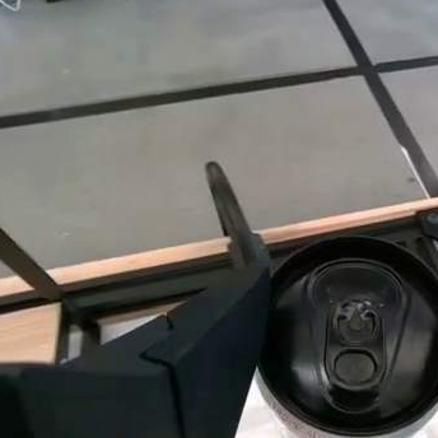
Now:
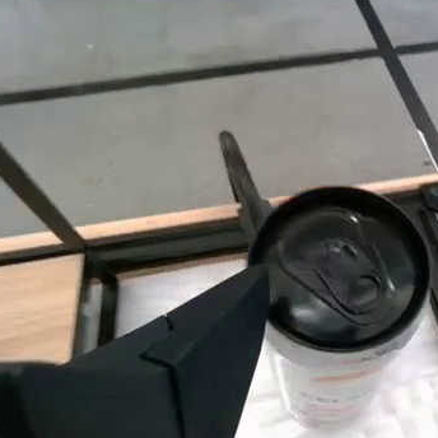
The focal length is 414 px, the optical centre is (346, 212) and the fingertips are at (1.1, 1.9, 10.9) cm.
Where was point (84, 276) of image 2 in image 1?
[62, 325]
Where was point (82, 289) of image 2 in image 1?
[59, 339]
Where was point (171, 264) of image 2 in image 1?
[156, 306]
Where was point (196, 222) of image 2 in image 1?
[182, 260]
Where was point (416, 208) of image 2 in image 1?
[414, 236]
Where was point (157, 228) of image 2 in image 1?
[139, 269]
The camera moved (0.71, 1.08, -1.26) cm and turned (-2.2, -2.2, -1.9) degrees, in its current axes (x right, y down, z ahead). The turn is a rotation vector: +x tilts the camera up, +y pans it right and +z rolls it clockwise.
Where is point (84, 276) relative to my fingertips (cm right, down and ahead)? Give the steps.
Match in image 1: (62, 325)
Lens distortion: small
With the camera's turn undone = (62, 325) rotated by (2.2, 2.2, 1.9) degrees = (84, 297)
Disparity in y = 297 - 276 = 21 px
Pixels from centre = 297 - 212 = 85 px
Depth = (focal length · move down - pixels from centre · move ahead) / disparity = (414 · 1.08 - 85 · (-1.26)) / 21 = (447.12 - (-107.1)) / 21 = 554.22 / 21 = 26.4 cm
Right of the camera ≈ -16.9 cm
Down from the camera ≈ 4.1 cm
From the fingertips = (right, down, depth) - fingertips = (-16.9, 4.1, 26.4) - (1.1, 1.9, 10.9) = (-18.0, 2.2, 15.5) cm
Would closing now pinch that exact spot? no
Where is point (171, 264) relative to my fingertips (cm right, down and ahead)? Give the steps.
Match in image 1: (156, 306)
Lens distortion: small
With the camera's turn undone = (156, 306) rotated by (2.2, 2.2, 1.9) degrees = (174, 282)
Disparity in y = 282 - 264 = 18 px
Pixels from centre = 282 - 212 = 70 px
Depth = (focal length · move down - pixels from centre · move ahead) / disparity = (414 · 1.08 - 70 · (-1.26)) / 18 = (447.12 - (-88.2)) / 18 = 535.32 / 18 = 29.7 cm
Right of the camera = (x - centre x) · depth / focal length = (171 - 346) · 29.7 / 414 = -12.6 cm
Down from the camera = (y - centre y) · depth / focal length = (264 - 212) · 29.7 / 414 = 3.7 cm
From the fingertips = (right, down, depth) - fingertips = (-12.6, 3.7, 29.7) - (1.1, 1.9, 10.9) = (-13.7, 1.8, 18.8) cm
Would closing now pinch that exact spot? no
